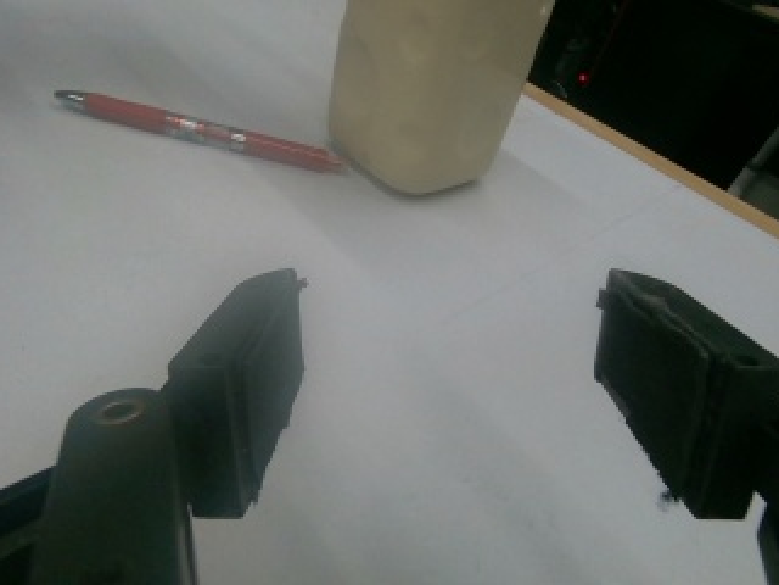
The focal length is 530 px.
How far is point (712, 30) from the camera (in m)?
1.420
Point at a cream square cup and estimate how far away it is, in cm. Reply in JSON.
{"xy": [429, 84], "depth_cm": 23.8}
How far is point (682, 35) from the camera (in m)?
1.506
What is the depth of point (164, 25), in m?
0.381
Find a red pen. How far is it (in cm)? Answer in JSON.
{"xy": [195, 130], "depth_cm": 27.1}
